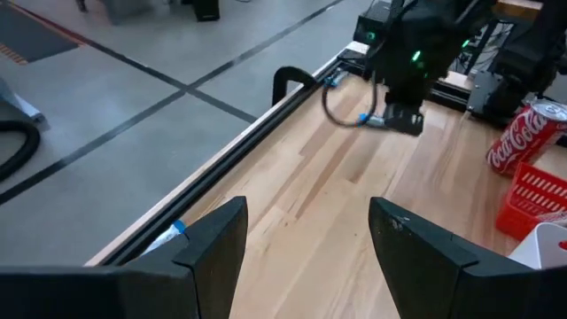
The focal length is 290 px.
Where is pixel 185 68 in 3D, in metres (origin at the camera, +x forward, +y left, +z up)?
(2.416, 0.842, 0.789)

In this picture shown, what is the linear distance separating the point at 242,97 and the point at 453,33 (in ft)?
6.292

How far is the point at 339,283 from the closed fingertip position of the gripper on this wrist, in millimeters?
285

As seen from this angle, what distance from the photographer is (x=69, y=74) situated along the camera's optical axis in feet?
7.347

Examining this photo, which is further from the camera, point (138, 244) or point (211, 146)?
point (211, 146)

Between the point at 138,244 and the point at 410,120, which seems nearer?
the point at 138,244

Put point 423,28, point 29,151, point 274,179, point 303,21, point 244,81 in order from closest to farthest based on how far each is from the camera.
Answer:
point 423,28
point 274,179
point 29,151
point 244,81
point 303,21

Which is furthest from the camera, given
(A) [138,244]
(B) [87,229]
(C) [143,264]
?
(B) [87,229]

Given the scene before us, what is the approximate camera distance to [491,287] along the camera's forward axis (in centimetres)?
5.3

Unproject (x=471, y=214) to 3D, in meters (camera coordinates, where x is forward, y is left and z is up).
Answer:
(0.439, -0.288, -0.082)

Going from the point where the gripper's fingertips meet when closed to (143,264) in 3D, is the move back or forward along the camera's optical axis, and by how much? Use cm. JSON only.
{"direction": "back", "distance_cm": 5.1}

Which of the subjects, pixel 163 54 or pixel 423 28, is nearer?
pixel 423 28

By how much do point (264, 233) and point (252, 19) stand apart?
331.4 centimetres

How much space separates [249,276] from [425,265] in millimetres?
316

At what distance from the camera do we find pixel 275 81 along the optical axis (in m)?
0.659

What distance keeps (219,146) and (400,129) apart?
1.458 m

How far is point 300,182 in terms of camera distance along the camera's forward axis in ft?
1.523

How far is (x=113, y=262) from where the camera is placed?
1.129 feet

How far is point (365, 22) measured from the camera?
377 millimetres

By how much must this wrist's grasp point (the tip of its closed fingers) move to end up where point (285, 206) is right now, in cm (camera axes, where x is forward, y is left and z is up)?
(32.1, 0.9, -4.8)

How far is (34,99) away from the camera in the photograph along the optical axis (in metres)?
1.990

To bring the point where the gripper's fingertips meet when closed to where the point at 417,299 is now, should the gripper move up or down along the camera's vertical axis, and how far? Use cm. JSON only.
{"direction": "down", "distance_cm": 1.8}

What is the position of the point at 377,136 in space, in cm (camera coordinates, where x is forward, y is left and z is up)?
(55.6, -18.0, 4.9)

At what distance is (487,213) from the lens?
0.442 metres

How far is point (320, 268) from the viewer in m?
0.367

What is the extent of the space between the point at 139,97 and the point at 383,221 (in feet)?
7.641

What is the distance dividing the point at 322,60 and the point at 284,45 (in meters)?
0.448
